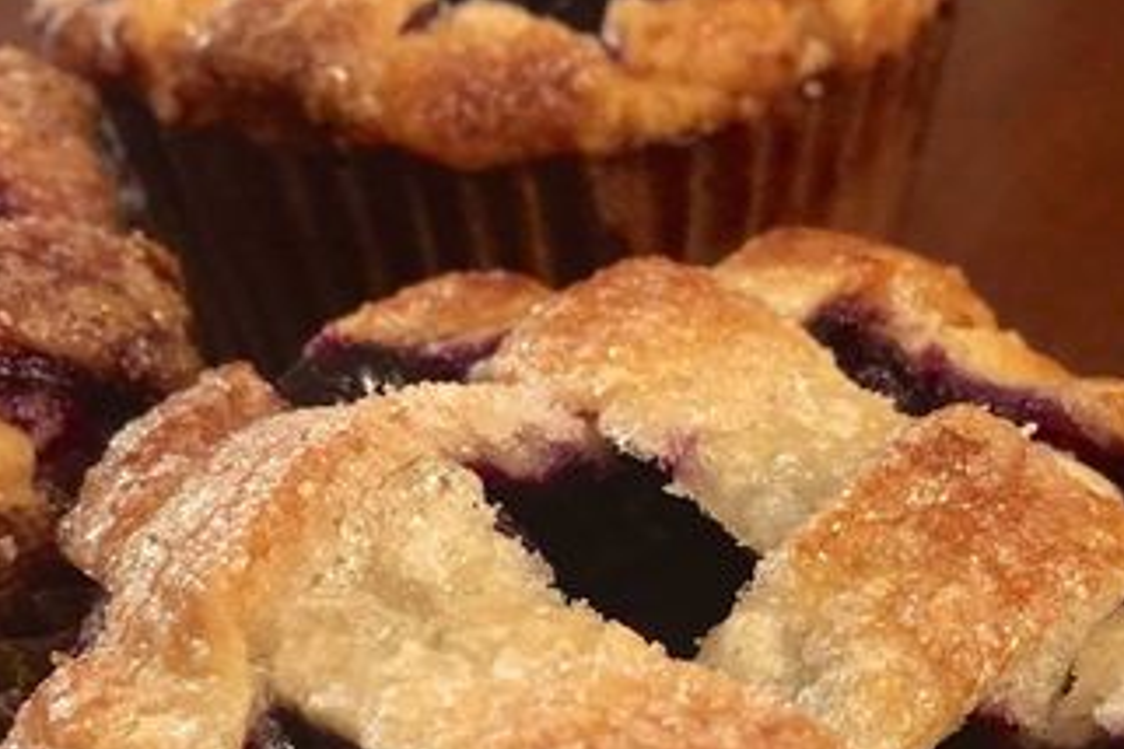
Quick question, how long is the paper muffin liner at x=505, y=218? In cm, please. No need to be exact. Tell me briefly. About 6cm, I think.
